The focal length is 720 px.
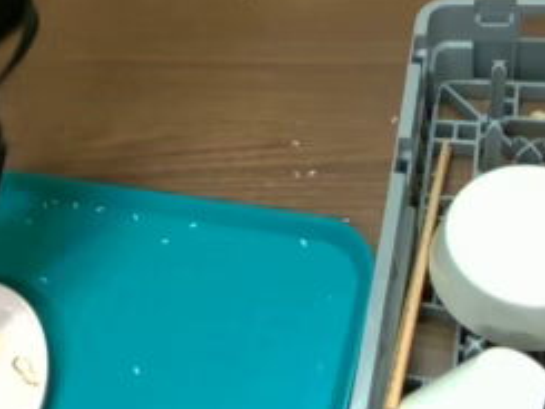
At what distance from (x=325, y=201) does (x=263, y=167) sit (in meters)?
0.066

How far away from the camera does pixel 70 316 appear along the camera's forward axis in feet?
1.918

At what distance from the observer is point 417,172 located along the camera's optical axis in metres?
0.554

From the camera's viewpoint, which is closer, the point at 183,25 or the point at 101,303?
the point at 101,303

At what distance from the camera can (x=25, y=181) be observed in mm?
659

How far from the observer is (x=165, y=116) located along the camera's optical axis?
688 mm

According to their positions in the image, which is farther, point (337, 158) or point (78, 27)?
point (78, 27)

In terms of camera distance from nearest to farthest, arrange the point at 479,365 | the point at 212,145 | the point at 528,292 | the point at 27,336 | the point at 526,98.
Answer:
the point at 479,365 < the point at 528,292 < the point at 27,336 < the point at 526,98 < the point at 212,145

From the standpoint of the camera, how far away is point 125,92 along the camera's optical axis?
71.4 centimetres

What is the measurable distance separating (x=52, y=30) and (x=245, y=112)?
0.914 ft

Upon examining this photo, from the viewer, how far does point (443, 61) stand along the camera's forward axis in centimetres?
59.6

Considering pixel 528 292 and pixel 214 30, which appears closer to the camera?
pixel 528 292

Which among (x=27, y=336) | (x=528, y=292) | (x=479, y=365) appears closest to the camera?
(x=479, y=365)

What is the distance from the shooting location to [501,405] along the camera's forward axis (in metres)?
0.392

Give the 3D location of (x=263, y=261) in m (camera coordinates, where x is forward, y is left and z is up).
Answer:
(0.580, 0.009, -0.044)

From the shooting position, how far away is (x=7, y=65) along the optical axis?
75.7 centimetres

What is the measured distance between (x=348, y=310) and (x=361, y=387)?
0.135 metres

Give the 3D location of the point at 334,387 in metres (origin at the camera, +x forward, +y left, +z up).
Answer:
(0.516, -0.041, -0.127)

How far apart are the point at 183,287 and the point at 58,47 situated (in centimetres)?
34.8

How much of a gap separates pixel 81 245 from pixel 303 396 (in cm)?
23.6

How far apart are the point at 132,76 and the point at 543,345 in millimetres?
463

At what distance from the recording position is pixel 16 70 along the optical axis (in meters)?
0.768

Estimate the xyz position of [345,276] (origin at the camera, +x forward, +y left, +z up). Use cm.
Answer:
(55.9, -5.4, -5.4)
